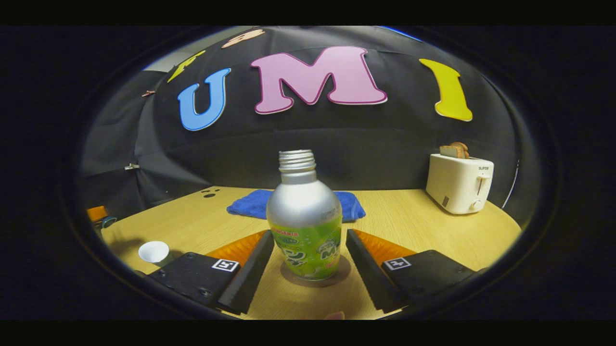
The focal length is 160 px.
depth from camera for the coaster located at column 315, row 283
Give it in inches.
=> 5.4 in
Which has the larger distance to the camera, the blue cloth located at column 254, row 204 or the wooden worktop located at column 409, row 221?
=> The blue cloth
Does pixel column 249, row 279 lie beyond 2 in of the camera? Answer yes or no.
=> Yes
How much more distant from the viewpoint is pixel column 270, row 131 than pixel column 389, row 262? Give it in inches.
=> 12.7 in
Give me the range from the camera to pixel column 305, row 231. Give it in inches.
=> 4.1 in
